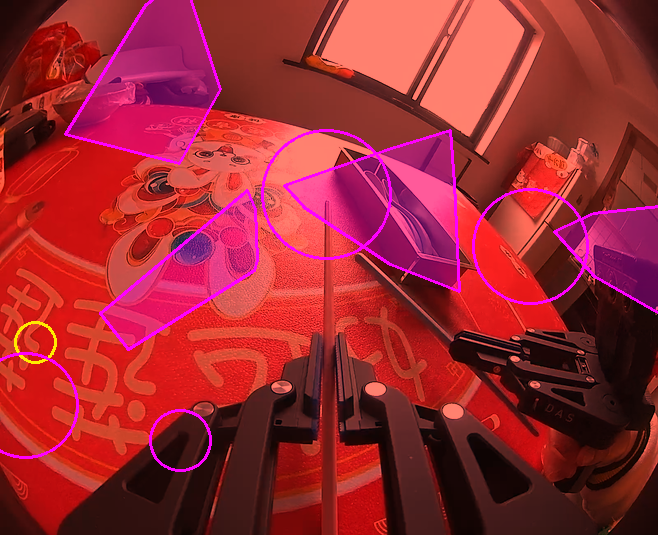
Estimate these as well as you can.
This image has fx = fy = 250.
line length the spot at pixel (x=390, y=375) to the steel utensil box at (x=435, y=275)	12.4 cm
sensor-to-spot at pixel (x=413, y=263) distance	21.8 cm
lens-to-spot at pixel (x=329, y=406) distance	9.3 cm
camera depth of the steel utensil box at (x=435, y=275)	23.9 cm
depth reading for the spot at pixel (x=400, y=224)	23.5 cm
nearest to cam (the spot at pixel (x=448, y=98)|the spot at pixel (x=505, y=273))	the spot at pixel (x=505, y=273)
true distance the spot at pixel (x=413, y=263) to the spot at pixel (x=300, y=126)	123.9 cm
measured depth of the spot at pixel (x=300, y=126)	116.9 cm
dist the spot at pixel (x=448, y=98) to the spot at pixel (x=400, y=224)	170.1 cm
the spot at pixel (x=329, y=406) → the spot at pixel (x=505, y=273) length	46.9 cm
